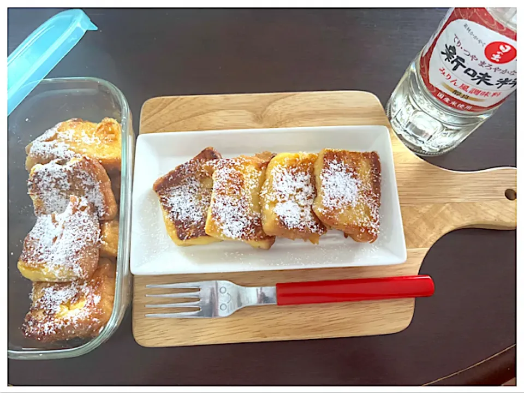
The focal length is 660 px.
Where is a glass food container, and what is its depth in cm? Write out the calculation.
Pixel: (21, 204)
Edges: (51, 357), (71, 79)
Size in pixels = sqrt((71 - 51)^2 + (357 - 79)^2) = 279 px
True size ≈ 18.7 cm
Depth = focal length * true size / size in pixels = 660 * 18.7 / 279 = 44.2 cm
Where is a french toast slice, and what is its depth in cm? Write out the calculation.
Pixel: (188, 200)
Edges: (182, 244), (198, 153)
Size in pixels = sqrt((198 - 182)^2 + (244 - 153)^2) = 92 px
True size ≈ 6.0 cm
Depth = focal length * true size / size in pixels = 660 * 6.0 / 92 = 43.0 cm
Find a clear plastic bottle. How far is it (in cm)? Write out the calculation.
Pixel: (456, 79)
Edges: (406, 145), (513, 7)
Size in pixels = sqrt((513 - 406)^2 + (145 - 7)^2) = 175 px
True size ≈ 10.4 cm
Depth = focal length * true size / size in pixels = 660 * 10.4 / 175 = 39.2 cm
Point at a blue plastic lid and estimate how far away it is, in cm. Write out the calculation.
Pixel: (43, 53)
Edges: (7, 114), (81, 10)
Size in pixels = sqrt((81 - 7)^2 + (114 - 10)^2) = 128 px
True size ≈ 8.5 cm
Depth = focal length * true size / size in pixels = 660 * 8.5 / 128 = 43.8 cm
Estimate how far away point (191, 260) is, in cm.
42.1
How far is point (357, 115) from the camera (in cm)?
46.5
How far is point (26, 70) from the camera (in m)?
0.438
